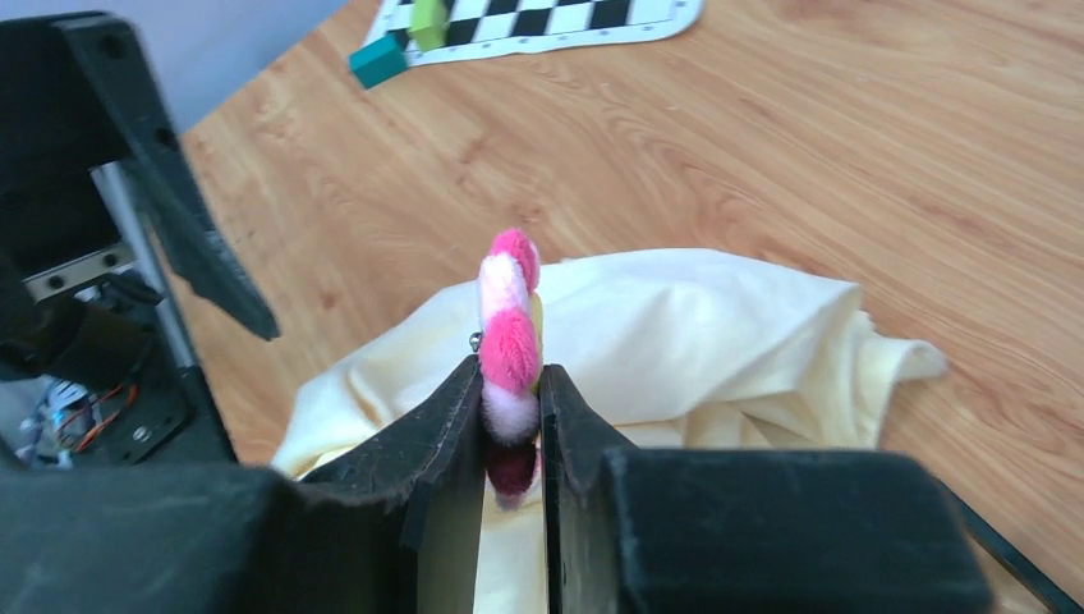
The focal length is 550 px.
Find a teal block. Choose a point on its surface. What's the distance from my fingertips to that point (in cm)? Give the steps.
Where the fingertips would meet: at (514, 370), depth ≈ 14.9 cm
Teal block: at (377, 60), depth ≈ 51.6 cm
Ahead = object depth - fingertip depth = 51.6 - 14.9 = 36.7 cm
Right of the fingertips ≈ -14.4 cm
Down from the fingertips ≈ -24.8 cm
Total distance = √(ahead² + right² + down²) = √(36.7² + (-14.4)² + (-24.8)²) = 46.6 cm
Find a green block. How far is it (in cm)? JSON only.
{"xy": [427, 31], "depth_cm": 51.3}
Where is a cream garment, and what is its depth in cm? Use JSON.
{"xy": [720, 351], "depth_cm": 22.2}
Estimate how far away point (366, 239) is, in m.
0.447
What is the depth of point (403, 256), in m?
0.427
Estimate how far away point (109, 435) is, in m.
0.429
